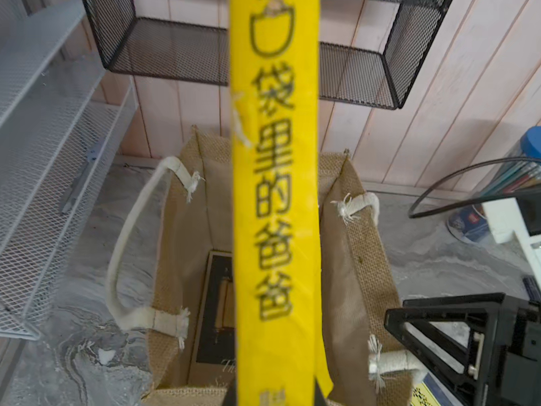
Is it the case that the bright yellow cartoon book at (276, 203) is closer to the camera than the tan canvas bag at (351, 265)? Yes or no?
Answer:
yes
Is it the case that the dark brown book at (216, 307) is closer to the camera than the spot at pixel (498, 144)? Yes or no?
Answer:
yes
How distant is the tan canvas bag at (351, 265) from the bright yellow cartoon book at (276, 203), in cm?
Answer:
27.4 cm or so.
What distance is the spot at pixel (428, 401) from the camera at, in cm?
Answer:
Depth: 41.9 cm.
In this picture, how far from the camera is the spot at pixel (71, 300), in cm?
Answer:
I'd estimate 47.1 cm.
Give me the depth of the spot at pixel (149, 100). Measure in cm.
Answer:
Approximately 55.9 cm.
